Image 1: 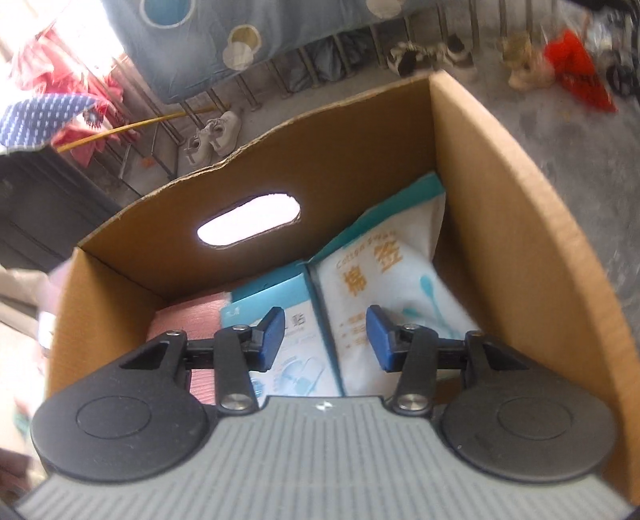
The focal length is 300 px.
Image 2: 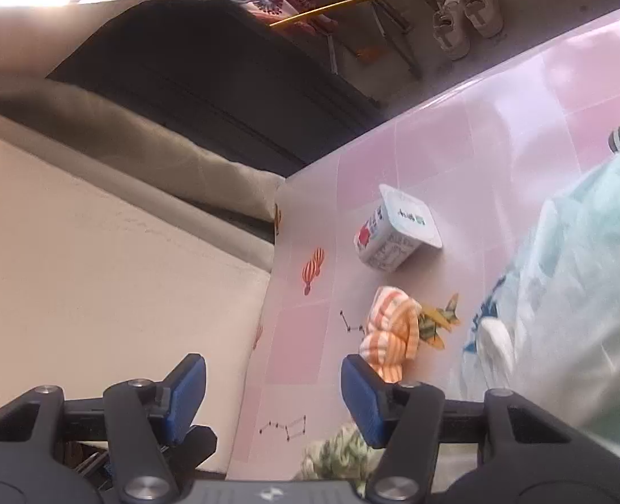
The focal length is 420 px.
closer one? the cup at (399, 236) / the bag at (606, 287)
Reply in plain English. When the cup at (399, 236) and the bag at (606, 287) are compared by distance to the camera, the closer is the bag.
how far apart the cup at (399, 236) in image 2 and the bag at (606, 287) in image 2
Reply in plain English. The distance separating the cup at (399, 236) in image 2 and the bag at (606, 287) in image 2 is roughly 22.2 cm.
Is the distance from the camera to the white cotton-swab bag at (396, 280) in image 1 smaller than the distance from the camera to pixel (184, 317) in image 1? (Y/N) Y
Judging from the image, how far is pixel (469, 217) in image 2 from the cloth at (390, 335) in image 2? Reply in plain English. The vector from pixel (469, 217) in image 2 to the cloth at (390, 335) in image 2 has a length of 13.3 cm.
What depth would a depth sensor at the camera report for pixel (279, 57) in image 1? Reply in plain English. Pixel (279, 57) in image 1 appears at a camera distance of 105.1 cm.
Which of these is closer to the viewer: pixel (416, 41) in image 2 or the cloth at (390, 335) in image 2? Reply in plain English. Between pixel (416, 41) in image 2 and the cloth at (390, 335) in image 2, the one more in the foreground is the cloth at (390, 335) in image 2.
